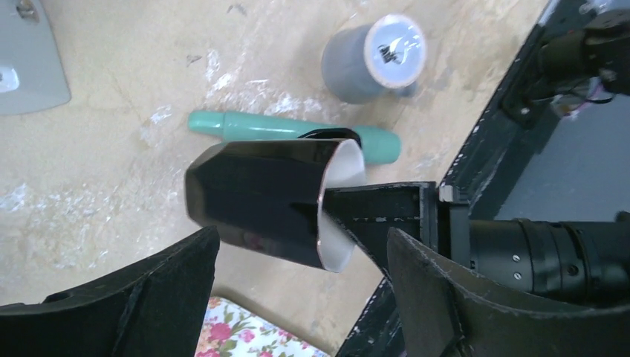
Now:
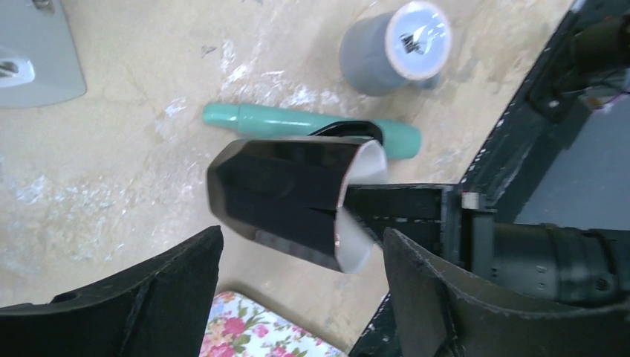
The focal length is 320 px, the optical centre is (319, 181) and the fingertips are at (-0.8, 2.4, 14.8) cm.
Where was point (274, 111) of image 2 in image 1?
[259, 118]
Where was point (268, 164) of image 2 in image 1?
[248, 163]
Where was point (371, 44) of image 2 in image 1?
[351, 55]
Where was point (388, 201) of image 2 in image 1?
[367, 202]
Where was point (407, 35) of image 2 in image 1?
[385, 46]
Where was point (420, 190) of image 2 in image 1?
[398, 190]
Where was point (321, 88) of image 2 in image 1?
[304, 96]
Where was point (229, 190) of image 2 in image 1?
[208, 193]
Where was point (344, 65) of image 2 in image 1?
[326, 74]
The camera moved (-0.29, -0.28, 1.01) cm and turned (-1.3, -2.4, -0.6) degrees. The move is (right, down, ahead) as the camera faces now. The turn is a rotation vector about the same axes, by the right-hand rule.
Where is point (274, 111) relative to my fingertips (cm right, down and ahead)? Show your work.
Same point in image 1: (259, 118)
Lens distortion: small
Corrected for the turn = (259, 118) rotated by (1.3, 2.4, 0.6) degrees = (273, 110)
Parallax in x = 273 - 274 = -1 px, too small to triangulate
Estimated depth ≈ 32.4 cm
Right of the camera = (x - centre x) * depth / focal length = (274 - 319) * 32.4 / 320 = -4.6 cm
Down from the camera = (y - centre y) * depth / focal length = (111 - 181) * 32.4 / 320 = -7.1 cm
From the fingertips = (right, down, depth) - fingertips = (-4.6, -7.1, 32.4) - (-0.8, 2.4, 14.8) = (-3.8, -9.5, 17.6) cm
Is that point where the fingertips would close? no
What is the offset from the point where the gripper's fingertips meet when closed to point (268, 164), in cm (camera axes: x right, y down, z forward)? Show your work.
Same point in image 1: (248, 163)
Lens distortion: small
Corrected for the turn = (248, 163) rotated by (1.3, 2.4, 0.6) degrees = (262, 155)
Parallax in y = 155 - 164 = -9 px, too small to triangulate
Estimated depth ≈ 19.5 cm
Right of the camera = (x - centre x) * depth / focal length = (268 - 319) * 19.5 / 320 = -3.1 cm
Down from the camera = (y - centre y) * depth / focal length = (164 - 181) * 19.5 / 320 = -1.0 cm
From the fingertips = (right, down, depth) - fingertips = (-3.1, -1.0, 19.5) - (-0.8, 2.4, 14.8) = (-2.3, -3.4, 4.7) cm
Is that point where the fingertips would close? no
